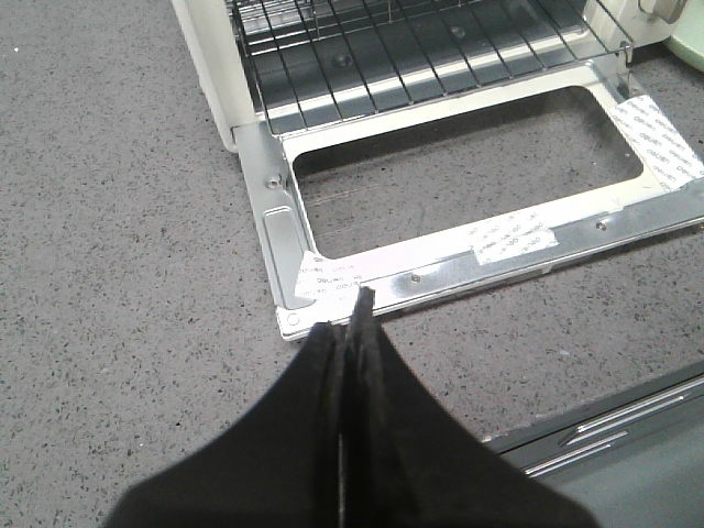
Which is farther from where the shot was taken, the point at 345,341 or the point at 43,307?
the point at 43,307

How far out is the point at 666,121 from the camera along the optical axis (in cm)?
36.1

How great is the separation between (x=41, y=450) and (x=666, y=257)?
0.40m

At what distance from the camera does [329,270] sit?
31.9cm

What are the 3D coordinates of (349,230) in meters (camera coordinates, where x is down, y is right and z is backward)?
(-0.006, -0.003, -0.377)

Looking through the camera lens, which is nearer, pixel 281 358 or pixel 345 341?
pixel 345 341

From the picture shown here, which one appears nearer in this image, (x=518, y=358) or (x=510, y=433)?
(x=510, y=433)

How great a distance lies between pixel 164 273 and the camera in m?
0.37

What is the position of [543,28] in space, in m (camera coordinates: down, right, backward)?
(-0.160, 0.145, -0.412)

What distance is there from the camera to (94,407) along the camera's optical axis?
320 mm

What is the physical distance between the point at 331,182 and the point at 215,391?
0.17 meters

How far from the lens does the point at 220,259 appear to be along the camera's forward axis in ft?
1.22

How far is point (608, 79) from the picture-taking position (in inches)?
15.23

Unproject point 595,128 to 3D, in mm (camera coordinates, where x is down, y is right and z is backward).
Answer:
(-81, 176, -394)

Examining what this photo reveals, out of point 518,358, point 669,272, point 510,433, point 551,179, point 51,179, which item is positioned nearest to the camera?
point 510,433

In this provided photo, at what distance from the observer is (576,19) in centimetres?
41.1

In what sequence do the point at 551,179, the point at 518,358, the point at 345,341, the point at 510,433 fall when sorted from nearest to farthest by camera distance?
1. the point at 345,341
2. the point at 510,433
3. the point at 518,358
4. the point at 551,179

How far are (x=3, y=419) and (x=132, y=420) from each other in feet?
0.25

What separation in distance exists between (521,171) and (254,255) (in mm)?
202

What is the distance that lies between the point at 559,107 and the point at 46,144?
406mm

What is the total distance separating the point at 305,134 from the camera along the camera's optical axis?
14.69 inches

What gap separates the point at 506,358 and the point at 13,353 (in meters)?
0.30

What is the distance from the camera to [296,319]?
0.30 meters
